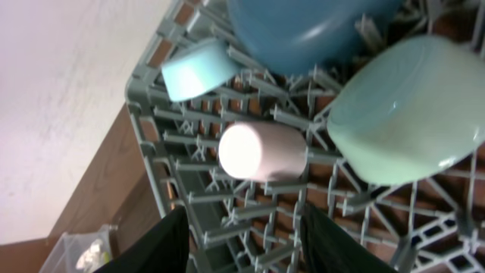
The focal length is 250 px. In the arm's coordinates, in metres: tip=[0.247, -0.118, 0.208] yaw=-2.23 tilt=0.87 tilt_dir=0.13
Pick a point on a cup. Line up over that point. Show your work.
Cup: pixel (261, 146)
Spot straight below the gripper: (355, 196)
Offset right in the picture ≈ -0.074 m
Offset up in the picture ≈ 0.044 m
Picture right, in the arm's axes = (cos(yaw), sin(yaw)) = (cos(-2.23), sin(-2.23)) = (-0.612, -0.790)
Picture up, in the arm's axes = (-sin(yaw), cos(yaw)) = (0.790, -0.612)
Move = offset right × picture right + offset up × picture up = -0.074 × (-0.612, -0.790) + 0.044 × (0.790, -0.612) = (0.080, 0.032) m
New position = tip + move = (0.247, -0.118) + (0.080, 0.032) = (0.327, -0.086) m
Distance to move = √(0.080² + 0.032²) = 0.086 m
Lined up before moving (within 0.02 m)? 0.086 ≥ 0.02, so no
